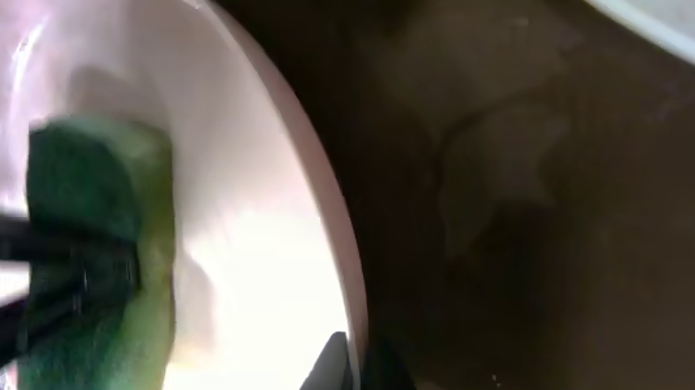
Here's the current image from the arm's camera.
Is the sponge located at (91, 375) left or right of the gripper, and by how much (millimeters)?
77 to the left
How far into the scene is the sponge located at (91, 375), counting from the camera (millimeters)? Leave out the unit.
121
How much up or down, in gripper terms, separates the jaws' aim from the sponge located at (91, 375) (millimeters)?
25 down
